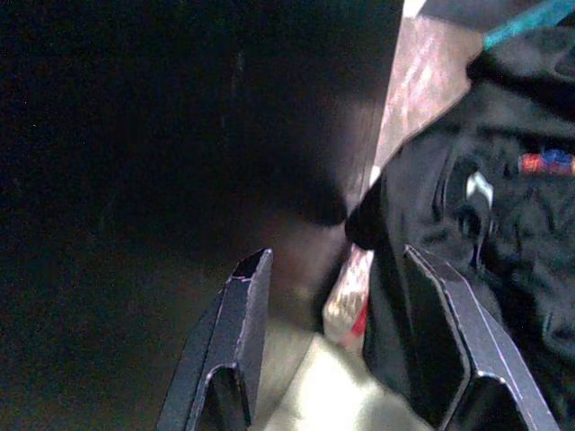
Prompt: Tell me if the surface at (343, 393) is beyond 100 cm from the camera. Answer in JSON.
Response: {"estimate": false}

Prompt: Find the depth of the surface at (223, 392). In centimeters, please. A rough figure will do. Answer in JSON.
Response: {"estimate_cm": 7}

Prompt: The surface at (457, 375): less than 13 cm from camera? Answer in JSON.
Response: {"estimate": true}

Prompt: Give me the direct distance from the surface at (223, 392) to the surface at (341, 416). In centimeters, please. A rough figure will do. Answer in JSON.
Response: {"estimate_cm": 70}

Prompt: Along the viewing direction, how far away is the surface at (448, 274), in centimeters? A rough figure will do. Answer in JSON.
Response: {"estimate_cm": 9}

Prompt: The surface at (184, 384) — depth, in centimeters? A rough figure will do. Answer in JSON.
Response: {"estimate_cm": 7}

